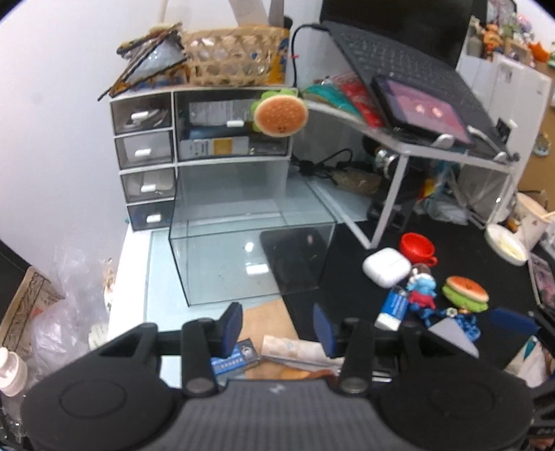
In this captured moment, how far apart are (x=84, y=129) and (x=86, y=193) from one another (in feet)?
0.422

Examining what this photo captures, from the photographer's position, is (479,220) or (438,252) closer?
(438,252)

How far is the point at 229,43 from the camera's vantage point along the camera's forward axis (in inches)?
8.58

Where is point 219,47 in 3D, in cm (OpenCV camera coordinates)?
(-5.9, -18.5, 22.1)

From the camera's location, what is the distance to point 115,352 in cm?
7.0

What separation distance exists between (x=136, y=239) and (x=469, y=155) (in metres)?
0.479

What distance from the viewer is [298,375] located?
16.8 cm

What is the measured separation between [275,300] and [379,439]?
0.747ft

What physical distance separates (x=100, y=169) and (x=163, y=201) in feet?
0.683

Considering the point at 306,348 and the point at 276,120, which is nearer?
the point at 306,348

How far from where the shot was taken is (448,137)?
24.8cm

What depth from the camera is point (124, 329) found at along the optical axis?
0.687 feet

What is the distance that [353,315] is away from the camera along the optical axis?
247mm

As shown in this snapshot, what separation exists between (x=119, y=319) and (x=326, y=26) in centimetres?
46.6

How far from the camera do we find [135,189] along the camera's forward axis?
298 millimetres

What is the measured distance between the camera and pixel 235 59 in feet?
0.768

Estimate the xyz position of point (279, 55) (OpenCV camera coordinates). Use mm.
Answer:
(2, -245, 319)

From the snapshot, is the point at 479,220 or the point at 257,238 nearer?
the point at 257,238

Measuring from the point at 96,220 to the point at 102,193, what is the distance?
0.219ft

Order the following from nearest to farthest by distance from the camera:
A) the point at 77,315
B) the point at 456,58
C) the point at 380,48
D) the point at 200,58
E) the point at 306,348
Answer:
the point at 306,348
the point at 200,58
the point at 380,48
the point at 77,315
the point at 456,58

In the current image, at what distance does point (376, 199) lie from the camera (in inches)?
15.66

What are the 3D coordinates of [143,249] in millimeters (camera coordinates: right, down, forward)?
(-173, 28, 306)

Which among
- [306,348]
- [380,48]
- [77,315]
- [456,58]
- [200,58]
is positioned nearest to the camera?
[306,348]
